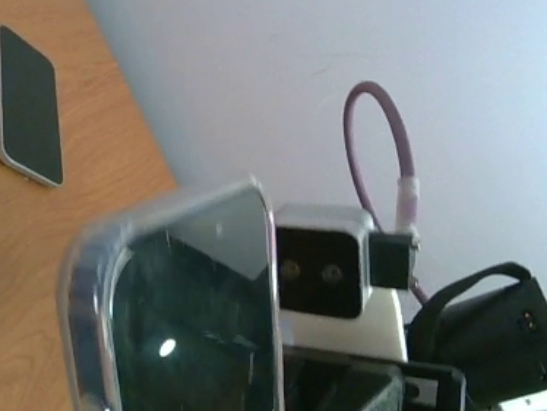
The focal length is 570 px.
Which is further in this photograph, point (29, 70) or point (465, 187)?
point (465, 187)

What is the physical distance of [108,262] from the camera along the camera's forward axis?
96 millimetres

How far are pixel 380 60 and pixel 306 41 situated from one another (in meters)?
0.093

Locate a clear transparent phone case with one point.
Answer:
(92,367)

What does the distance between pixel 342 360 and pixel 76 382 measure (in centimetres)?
15.4

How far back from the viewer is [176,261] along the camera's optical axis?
0.114m

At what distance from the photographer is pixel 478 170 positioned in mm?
720

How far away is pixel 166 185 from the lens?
71.8 centimetres

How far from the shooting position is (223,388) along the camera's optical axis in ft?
0.453

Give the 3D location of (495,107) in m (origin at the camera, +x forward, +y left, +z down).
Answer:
(0.695, -0.264, -0.116)

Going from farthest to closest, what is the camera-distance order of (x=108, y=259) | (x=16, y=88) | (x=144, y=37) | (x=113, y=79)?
(x=144, y=37) > (x=113, y=79) > (x=16, y=88) > (x=108, y=259)

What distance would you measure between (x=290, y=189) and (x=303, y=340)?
51.7 centimetres

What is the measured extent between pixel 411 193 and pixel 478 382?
0.109 meters

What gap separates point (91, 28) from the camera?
2.246ft

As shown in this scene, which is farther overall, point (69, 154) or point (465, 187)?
point (465, 187)

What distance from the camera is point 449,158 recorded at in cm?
72.2

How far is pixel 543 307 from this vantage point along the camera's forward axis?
0.952ft

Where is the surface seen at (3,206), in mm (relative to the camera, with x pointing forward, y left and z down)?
(438, 210, 1)
